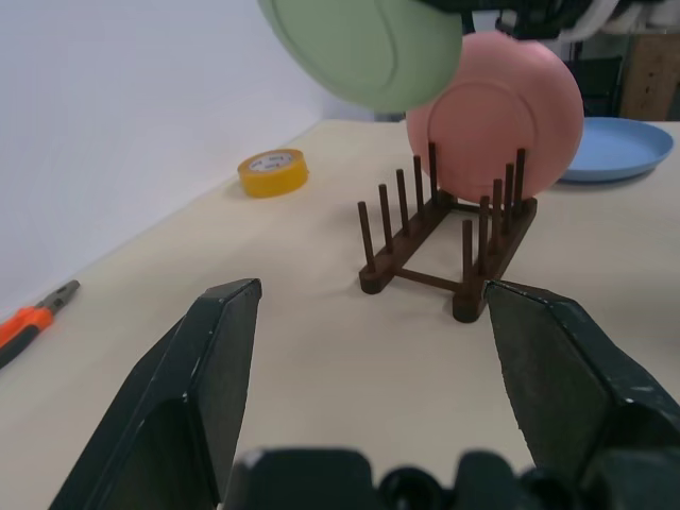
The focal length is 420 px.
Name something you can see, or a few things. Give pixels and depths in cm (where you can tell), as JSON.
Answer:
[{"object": "blue plate", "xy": [616, 149]}, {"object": "pink plate", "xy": [511, 118], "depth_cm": 38.9}, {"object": "rack", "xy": [446, 239], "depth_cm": 45.5}, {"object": "yellow tape roll", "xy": [272, 173], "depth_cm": 60.6}]

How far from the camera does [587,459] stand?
6.5cm

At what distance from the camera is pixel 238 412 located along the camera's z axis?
0.258ft

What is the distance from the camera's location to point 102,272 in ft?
1.73

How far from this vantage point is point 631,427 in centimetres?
6.1

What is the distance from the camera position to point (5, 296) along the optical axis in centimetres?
48.3

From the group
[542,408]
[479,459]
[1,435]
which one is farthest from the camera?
[1,435]

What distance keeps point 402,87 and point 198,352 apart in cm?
28.6

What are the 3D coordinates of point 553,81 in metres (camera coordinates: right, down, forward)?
(0.185, -0.154, 0.359)

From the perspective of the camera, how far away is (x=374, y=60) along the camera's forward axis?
0.29m

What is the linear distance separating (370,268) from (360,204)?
0.219ft

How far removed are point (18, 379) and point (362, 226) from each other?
1.167ft

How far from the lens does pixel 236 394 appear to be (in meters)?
0.08

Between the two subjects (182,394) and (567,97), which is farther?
(567,97)

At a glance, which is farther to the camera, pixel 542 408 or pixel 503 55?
pixel 503 55

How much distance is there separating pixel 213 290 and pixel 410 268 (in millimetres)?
349

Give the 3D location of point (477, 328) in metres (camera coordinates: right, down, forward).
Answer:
(0.112, 0.058, 0.341)

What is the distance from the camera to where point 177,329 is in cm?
7.1
